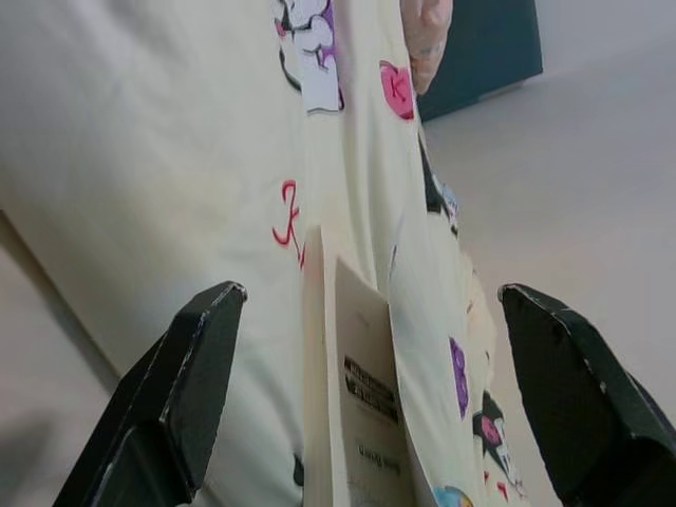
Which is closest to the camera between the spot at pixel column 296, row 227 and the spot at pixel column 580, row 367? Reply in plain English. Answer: Of the spot at pixel column 296, row 227 and the spot at pixel column 580, row 367, the camera is closer to the spot at pixel column 580, row 367.
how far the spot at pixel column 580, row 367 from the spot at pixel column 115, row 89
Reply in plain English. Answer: Between the spot at pixel column 580, row 367 and the spot at pixel column 115, row 89, the distance is 5.2 inches.
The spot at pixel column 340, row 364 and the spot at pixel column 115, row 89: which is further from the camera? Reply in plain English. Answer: As for the spot at pixel column 340, row 364 and the spot at pixel column 115, row 89, the farther away is the spot at pixel column 340, row 364.
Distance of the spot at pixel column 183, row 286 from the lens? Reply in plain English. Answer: The spot at pixel column 183, row 286 lies at roughly 5.2 inches from the camera.
